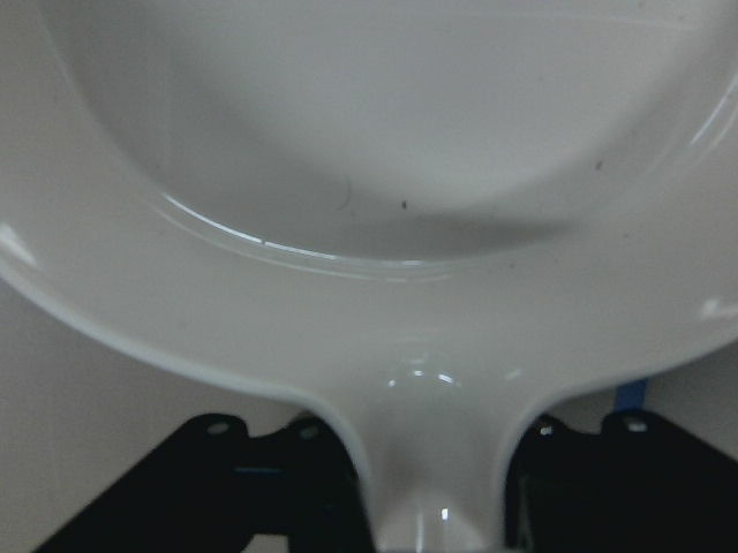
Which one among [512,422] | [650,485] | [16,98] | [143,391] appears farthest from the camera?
[143,391]

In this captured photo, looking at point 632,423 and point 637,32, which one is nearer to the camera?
point 632,423

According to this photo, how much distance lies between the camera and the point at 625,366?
0.135 m

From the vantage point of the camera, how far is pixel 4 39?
136 millimetres

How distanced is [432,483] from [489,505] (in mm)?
12

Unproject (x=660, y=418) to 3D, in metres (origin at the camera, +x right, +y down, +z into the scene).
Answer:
(0.053, 0.027, 0.102)

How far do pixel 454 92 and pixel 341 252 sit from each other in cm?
5.6

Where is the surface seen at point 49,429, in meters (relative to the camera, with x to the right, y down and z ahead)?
(-0.110, 0.052, 0.180)

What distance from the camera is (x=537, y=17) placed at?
0.148 m

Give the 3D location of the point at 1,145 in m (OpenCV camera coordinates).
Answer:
(-0.094, -0.032, 0.134)

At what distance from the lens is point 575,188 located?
0.518 ft

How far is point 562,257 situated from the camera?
0.513ft

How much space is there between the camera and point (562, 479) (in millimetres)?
93

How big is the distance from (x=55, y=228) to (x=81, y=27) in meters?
0.055

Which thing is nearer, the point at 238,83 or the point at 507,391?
the point at 507,391

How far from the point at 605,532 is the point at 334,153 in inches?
4.49

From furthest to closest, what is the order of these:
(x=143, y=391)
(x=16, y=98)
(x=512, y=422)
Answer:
1. (x=143, y=391)
2. (x=16, y=98)
3. (x=512, y=422)

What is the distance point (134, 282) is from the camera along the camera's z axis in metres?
0.142

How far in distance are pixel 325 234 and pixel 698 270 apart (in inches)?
4.06

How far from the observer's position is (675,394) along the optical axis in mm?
184

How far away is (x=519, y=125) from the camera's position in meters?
0.154

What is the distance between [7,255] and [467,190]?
12.1 cm

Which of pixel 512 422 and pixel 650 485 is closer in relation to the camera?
pixel 650 485
